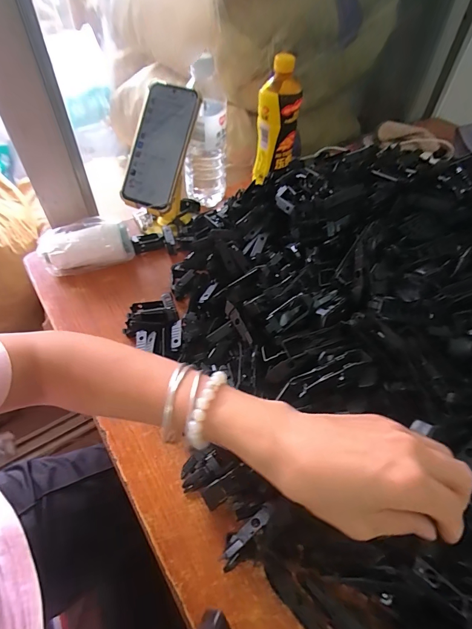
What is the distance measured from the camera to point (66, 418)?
3.078 feet

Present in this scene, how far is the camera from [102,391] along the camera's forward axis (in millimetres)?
258

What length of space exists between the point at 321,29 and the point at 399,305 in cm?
60.5

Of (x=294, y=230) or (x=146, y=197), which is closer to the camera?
(x=294, y=230)

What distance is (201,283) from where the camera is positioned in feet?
1.525

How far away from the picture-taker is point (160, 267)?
0.508 metres

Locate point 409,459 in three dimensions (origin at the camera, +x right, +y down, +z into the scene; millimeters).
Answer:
(93, 78, 187)

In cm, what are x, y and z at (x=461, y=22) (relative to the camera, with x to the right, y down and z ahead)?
(48.9, -63.5, 75.5)

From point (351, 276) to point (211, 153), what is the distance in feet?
1.119

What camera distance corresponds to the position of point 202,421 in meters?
0.225

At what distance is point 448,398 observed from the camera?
0.934 ft

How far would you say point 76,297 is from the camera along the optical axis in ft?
1.559

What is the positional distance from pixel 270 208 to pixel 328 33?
0.447 meters

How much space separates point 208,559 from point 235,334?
8.32 inches

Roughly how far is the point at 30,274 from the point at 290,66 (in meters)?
0.494

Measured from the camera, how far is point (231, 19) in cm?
57.7

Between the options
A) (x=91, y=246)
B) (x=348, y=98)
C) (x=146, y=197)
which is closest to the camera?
(x=91, y=246)

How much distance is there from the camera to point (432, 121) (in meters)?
0.908

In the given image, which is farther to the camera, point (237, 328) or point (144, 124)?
point (144, 124)

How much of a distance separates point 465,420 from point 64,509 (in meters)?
0.442

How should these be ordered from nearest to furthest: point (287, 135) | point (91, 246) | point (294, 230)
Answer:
1. point (294, 230)
2. point (91, 246)
3. point (287, 135)

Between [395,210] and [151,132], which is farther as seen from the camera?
[151,132]

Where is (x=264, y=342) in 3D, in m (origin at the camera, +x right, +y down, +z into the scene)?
(0.029, 0.029, 0.360)
